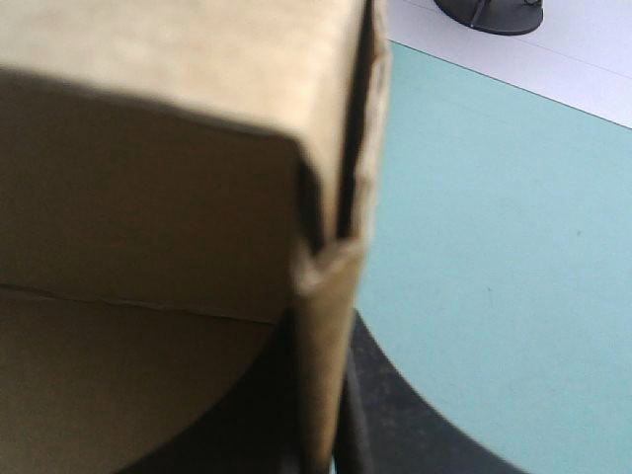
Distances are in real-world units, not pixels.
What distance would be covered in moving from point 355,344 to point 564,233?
283 mm

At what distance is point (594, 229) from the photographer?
0.337 m

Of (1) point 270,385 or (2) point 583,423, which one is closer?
(1) point 270,385

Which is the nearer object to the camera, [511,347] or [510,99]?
[511,347]

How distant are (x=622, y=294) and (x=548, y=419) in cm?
10.5

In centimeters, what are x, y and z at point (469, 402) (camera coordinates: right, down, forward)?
(7.9, 9.7, 25.2)

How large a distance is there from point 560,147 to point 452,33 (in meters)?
0.154

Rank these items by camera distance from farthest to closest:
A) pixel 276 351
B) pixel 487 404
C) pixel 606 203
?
pixel 606 203, pixel 487 404, pixel 276 351

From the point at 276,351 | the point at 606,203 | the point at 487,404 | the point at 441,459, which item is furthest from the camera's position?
the point at 606,203

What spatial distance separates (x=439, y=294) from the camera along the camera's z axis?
289 mm

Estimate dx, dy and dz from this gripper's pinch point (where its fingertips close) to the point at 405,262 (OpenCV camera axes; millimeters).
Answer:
(54, -3, 177)

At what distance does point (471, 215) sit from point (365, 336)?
9.74 inches

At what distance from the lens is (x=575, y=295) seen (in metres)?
0.301

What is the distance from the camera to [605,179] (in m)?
0.369

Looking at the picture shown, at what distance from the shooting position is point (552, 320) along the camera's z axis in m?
0.288

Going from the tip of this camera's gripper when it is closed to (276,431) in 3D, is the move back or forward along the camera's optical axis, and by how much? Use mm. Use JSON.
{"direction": "back", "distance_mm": 53}

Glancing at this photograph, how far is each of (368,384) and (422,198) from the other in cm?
26.0

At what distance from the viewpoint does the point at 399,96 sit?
15.66 inches

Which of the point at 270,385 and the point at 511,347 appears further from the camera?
the point at 511,347

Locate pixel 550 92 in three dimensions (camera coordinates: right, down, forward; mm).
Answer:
(203, -105, 425)

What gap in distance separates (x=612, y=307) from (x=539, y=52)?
264mm

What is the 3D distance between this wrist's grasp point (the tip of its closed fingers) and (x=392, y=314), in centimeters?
16.2

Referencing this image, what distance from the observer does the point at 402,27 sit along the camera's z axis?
1.497 ft

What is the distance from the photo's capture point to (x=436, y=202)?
33.2 centimetres

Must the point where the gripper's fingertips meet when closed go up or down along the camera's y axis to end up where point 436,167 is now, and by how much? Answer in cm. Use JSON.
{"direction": "up", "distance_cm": 6.6}

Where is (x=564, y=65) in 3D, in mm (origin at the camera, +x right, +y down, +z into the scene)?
(228, -136, 451)

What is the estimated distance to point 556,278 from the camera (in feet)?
1.007
